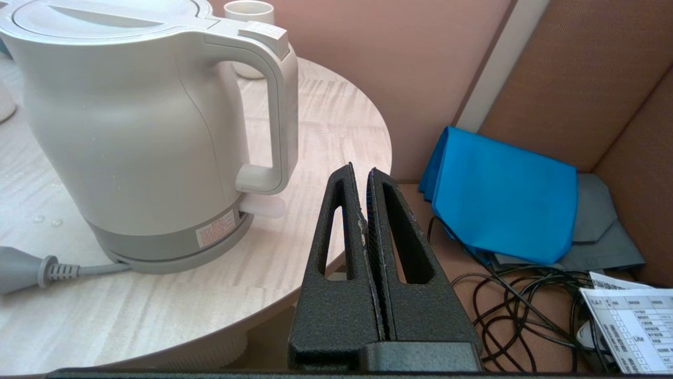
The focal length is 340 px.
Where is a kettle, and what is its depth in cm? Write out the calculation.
Position in the image: (142, 126)
Opposite edges: (38, 141), (297, 114)
Size in pixels = √((297 − 38)² + (141 − 114)²) = 260 px
Physical size ≈ 15.5 cm
Depth = focal length × physical size / size in pixels = 340 × 15.5 / 260 = 20.3 cm
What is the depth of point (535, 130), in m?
0.718
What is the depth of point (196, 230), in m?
0.256
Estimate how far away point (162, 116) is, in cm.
19.0
